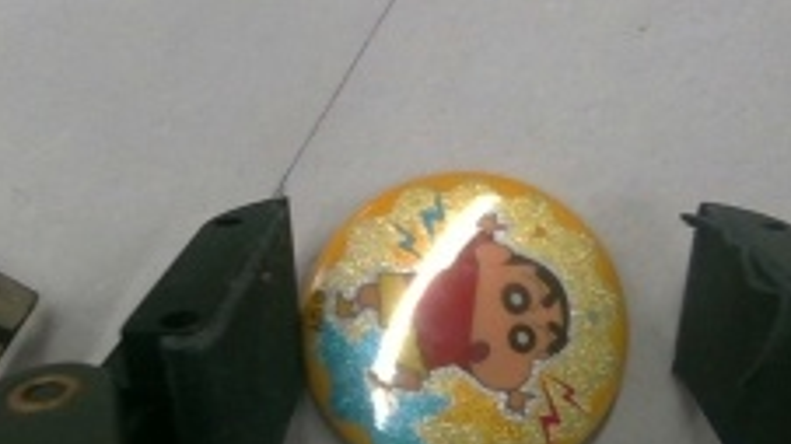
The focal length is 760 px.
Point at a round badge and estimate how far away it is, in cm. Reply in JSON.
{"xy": [463, 309], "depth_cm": 10.1}
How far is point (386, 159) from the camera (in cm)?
11.2
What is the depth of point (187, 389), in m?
0.067
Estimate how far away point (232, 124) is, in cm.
11.3
